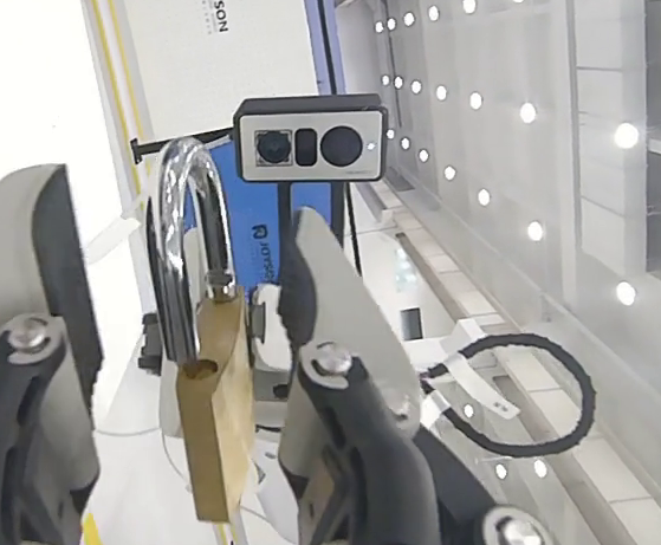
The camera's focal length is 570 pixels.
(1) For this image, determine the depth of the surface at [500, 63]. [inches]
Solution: 307.9
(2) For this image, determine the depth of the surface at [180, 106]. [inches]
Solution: 113.6
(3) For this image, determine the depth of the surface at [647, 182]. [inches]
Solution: 267.0
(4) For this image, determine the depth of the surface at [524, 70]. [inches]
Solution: 297.7
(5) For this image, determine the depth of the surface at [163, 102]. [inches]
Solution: 113.3
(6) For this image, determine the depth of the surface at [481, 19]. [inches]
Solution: 311.5
